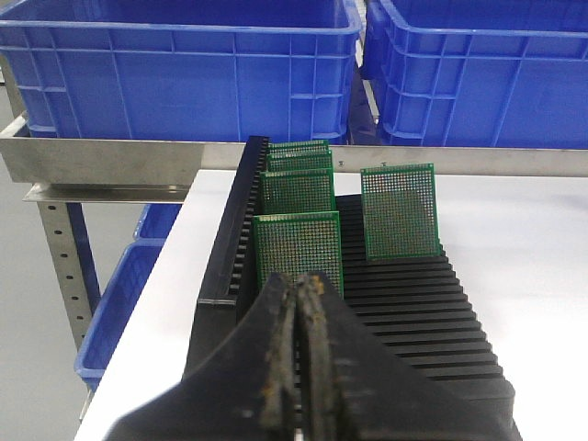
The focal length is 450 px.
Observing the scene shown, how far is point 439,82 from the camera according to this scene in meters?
0.538

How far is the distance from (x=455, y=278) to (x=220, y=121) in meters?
0.350

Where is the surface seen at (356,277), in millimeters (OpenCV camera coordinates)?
(48, 60, 352)

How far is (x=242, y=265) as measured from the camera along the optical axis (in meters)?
0.260

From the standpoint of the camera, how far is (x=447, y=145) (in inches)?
23.25

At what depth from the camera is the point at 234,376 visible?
7.1 centimetres

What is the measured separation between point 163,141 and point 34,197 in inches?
8.51

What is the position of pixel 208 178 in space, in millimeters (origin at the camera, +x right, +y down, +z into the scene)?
(-109, -27, 567)

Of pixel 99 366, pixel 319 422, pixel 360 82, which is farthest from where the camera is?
pixel 99 366

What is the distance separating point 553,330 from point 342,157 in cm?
31.7

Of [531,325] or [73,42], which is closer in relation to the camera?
[531,325]

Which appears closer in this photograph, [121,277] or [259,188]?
[259,188]

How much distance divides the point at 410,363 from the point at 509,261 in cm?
20.3

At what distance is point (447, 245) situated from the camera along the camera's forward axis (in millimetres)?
448

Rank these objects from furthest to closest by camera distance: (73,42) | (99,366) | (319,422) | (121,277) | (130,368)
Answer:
(121,277)
(99,366)
(73,42)
(130,368)
(319,422)

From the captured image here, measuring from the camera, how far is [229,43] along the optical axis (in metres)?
0.508

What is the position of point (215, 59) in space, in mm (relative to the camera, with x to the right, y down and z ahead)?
(-91, -162, 520)

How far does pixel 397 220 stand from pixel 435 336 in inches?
4.16

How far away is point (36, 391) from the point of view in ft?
3.924

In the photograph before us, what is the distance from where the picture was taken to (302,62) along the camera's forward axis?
52.1 centimetres

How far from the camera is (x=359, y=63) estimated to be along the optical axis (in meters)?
0.815

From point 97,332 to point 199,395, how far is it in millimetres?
893

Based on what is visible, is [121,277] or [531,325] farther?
[121,277]
